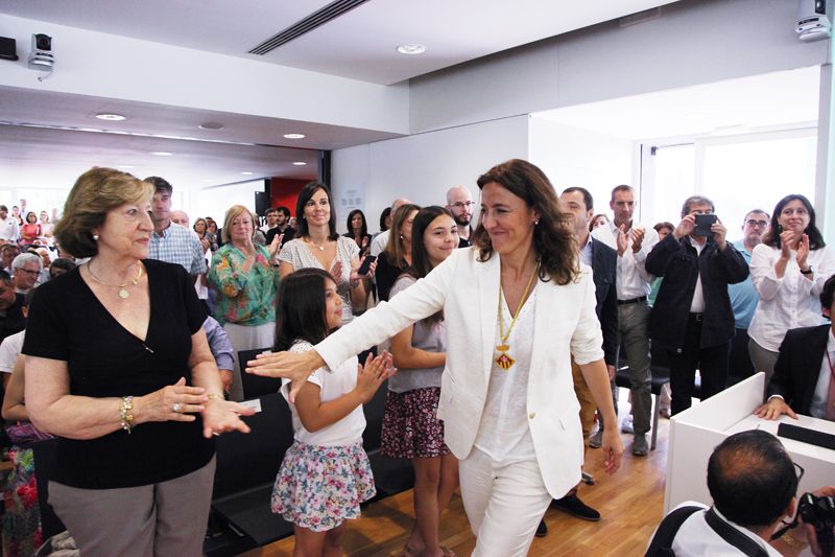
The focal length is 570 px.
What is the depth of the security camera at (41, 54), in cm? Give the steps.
Edges: (43, 33), (43, 70)
True size ≈ 30.1 cm
Apparent size = 70 - 33 = 37 px
Distance = focal length * true size / apparent size = 570 * 30.1 / 37 = 463.7 cm
